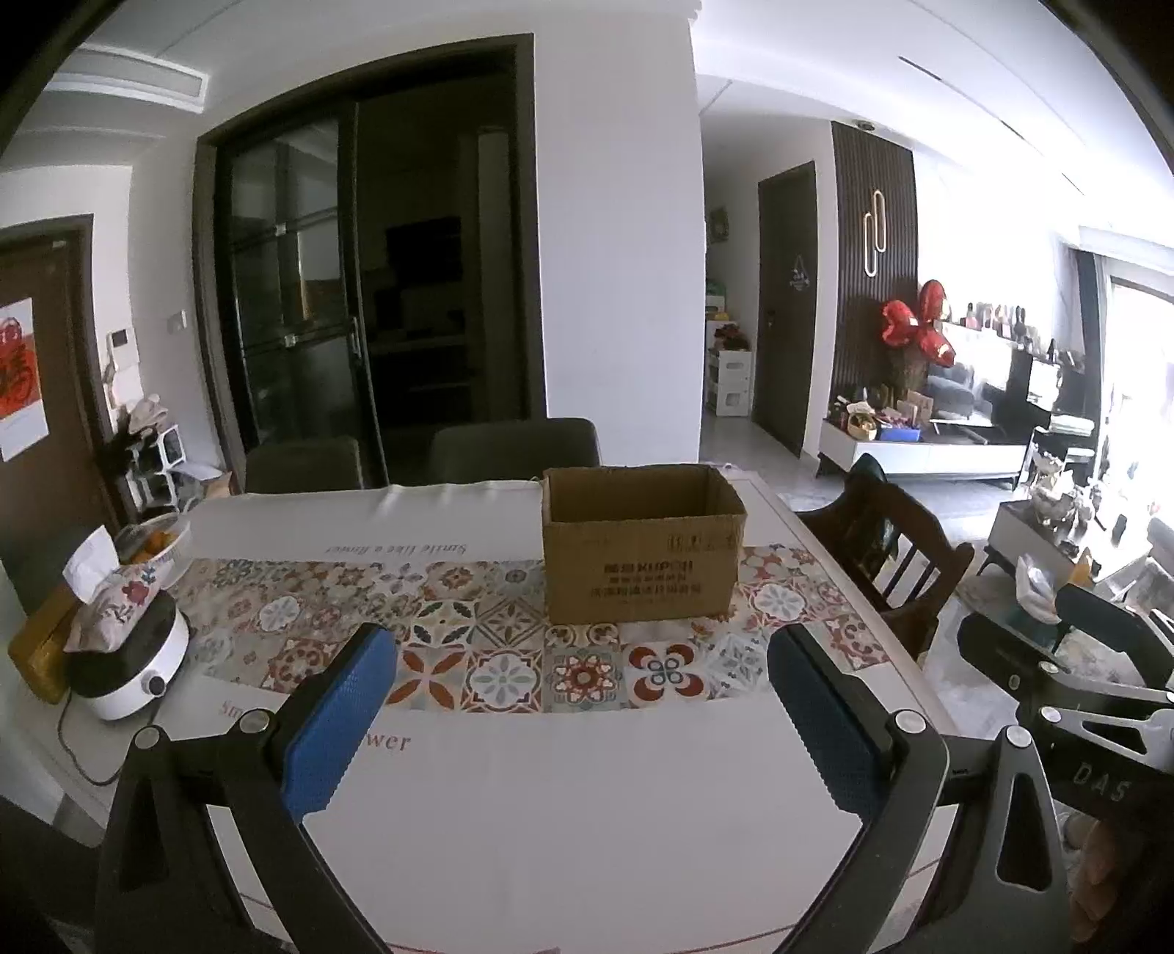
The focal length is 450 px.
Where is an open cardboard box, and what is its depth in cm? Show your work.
Location: (640, 557)
Edges: (544, 546), (742, 541)
Apparent size = √((742 − 544)² + (546 − 541)²) = 198 px
Real size ≈ 22.6 cm
Depth = focal length × real size / apparent size = 450 × 22.6 / 198 = 51.4 cm
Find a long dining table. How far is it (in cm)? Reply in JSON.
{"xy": [587, 792], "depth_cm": 34.3}
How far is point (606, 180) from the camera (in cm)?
127.8
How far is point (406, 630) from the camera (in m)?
0.540
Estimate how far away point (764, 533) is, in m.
0.726
